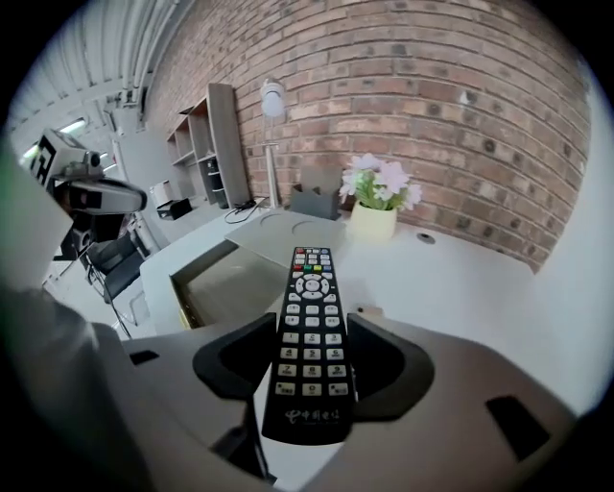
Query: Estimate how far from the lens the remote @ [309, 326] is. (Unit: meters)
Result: ~0.105 meters
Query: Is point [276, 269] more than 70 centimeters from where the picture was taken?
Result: No
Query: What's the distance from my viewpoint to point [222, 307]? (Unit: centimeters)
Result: ~21.8 centimeters
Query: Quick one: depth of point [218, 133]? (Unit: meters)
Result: ~0.479 meters
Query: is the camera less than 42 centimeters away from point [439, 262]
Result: Yes
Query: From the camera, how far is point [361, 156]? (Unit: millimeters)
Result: ~397 millimeters
